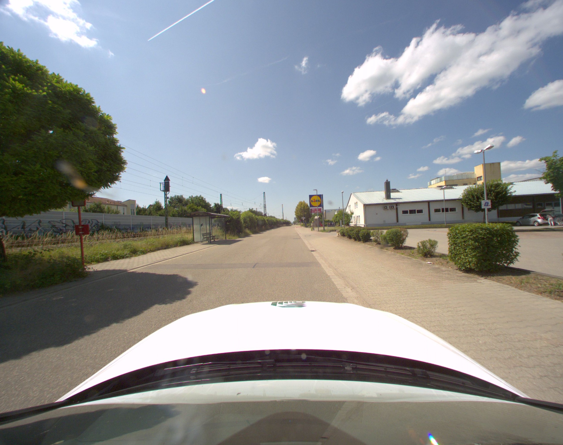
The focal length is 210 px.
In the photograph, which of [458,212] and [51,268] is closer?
[51,268]

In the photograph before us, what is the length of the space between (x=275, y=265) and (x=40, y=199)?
6969 mm

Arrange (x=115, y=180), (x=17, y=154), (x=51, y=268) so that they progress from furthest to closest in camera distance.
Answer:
1. (x=115, y=180)
2. (x=51, y=268)
3. (x=17, y=154)

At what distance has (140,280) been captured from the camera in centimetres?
624

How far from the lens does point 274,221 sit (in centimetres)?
7681

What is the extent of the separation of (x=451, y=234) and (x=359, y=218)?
117 ft

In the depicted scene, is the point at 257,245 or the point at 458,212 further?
the point at 458,212

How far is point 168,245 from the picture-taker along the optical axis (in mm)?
14231

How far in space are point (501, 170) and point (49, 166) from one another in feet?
257

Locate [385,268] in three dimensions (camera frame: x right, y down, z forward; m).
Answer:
(3.11, 1.45, 6.53)

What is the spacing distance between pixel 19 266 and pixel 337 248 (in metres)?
12.0

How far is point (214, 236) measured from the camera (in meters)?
21.9

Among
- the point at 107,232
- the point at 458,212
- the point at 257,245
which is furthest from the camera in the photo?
the point at 458,212

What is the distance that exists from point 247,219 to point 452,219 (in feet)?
108

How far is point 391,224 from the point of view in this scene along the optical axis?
116ft

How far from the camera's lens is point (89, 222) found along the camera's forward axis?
91.1ft

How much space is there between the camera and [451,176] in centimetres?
5757

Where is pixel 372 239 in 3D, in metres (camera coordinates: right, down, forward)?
(5.05, 1.08, 12.28)

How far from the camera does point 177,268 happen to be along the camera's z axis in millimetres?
8003

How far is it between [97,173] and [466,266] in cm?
1027

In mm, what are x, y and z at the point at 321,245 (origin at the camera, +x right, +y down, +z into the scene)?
(2434, 1626, 14242)

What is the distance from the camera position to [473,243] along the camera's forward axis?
16.6 ft

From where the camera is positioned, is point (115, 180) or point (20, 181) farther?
point (115, 180)
